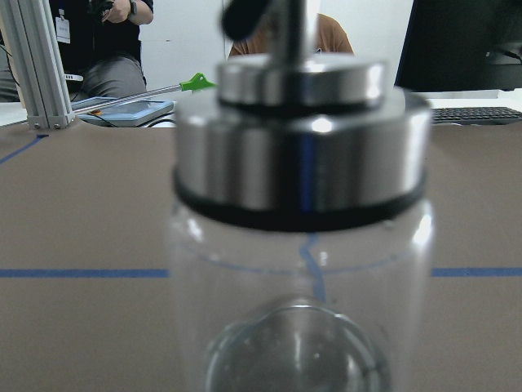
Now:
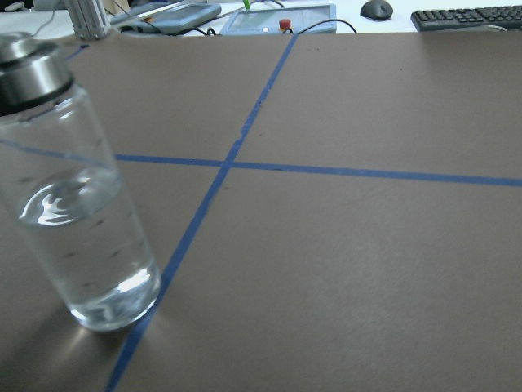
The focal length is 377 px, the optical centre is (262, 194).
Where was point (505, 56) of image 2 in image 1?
[508, 144]
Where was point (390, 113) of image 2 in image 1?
[455, 201]
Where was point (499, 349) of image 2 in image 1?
out of view
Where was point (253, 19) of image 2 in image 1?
hidden
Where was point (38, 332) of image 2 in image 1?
out of view
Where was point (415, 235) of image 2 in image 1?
out of view
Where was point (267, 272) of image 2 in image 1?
out of view
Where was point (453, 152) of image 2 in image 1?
out of view
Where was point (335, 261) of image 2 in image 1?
out of view
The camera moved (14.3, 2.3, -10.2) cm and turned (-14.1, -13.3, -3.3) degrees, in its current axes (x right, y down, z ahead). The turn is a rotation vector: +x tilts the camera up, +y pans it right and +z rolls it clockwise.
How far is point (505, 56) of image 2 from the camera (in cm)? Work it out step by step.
Same point in image 1: (508, 144)
Lens distortion: small
Without the rotation = (508, 144) rotated by (14.1, 13.3, 3.3) degrees = (691, 43)
Shift in x = 691 - 505 = 186 px
Pixels from centre = 691 - 262 = 429 px
Depth = (focal length * move right - pixels from centre * move ahead) / shift = (377 * 14.3 - 429 * (-10.2)) / 186 = (5391.1 - (-4375.8)) / 186 = 9766.9 / 186 = 52.5 cm
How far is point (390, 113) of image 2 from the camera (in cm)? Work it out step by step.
Same point in image 1: (455, 201)
Lens distortion: small
Without the rotation = (455, 201) rotated by (14.1, 13.3, 3.3) degrees = (592, 116)
Shift in x = 592 - 390 = 202 px
Pixels from centre = 592 - 262 = 330 px
Depth = (focal length * move right - pixels from centre * move ahead) / shift = (377 * 14.3 - 330 * (-10.2)) / 202 = (5391.1 - (-3366)) / 202 = 8757.1 / 202 = 43.4 cm
